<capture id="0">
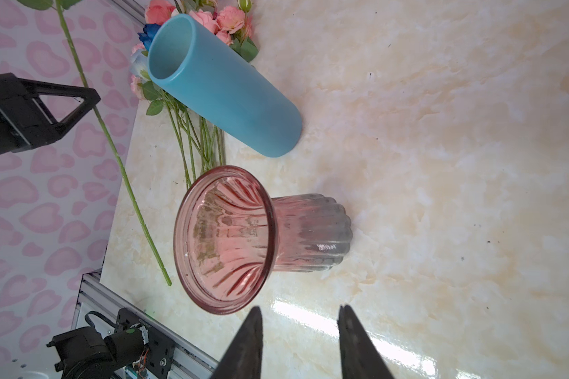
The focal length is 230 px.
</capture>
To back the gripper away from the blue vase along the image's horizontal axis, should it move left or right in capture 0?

Right

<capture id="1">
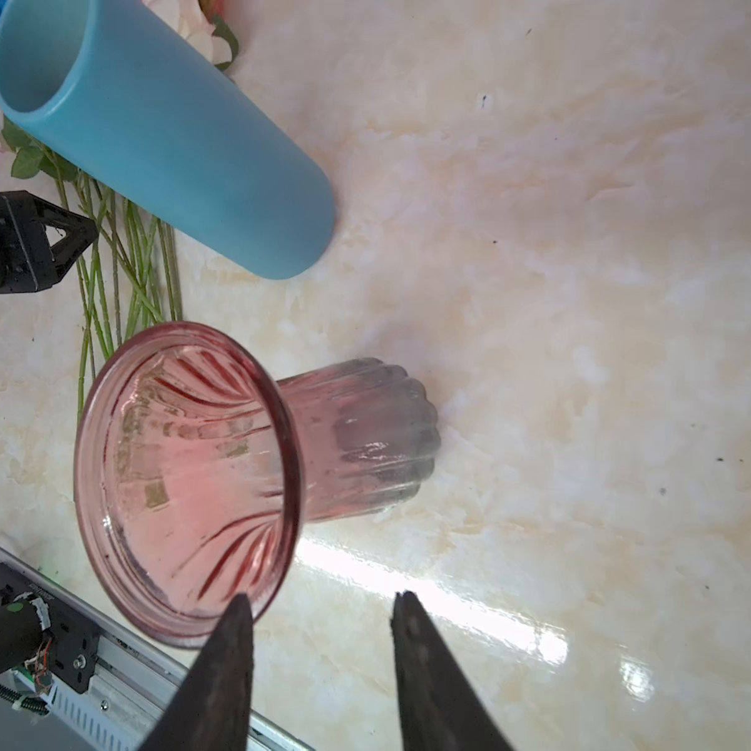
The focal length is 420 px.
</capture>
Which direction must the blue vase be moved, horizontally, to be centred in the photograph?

Right

